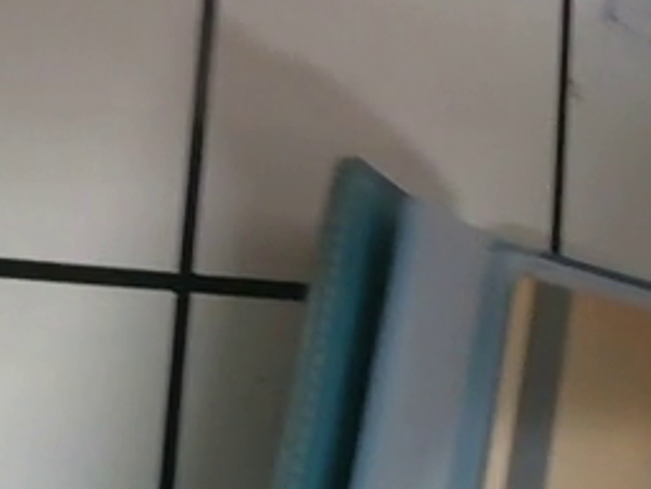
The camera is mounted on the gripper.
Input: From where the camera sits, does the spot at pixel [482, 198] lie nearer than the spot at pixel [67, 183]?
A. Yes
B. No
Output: B
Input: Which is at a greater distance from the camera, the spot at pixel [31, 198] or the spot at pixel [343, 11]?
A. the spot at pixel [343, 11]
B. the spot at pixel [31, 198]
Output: A
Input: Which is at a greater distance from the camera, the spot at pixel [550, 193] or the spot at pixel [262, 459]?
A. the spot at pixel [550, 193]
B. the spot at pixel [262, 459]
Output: A
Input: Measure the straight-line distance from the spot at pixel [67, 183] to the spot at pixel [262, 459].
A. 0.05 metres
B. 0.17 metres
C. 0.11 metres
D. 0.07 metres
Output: D
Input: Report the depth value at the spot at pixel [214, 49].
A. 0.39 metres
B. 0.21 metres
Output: B
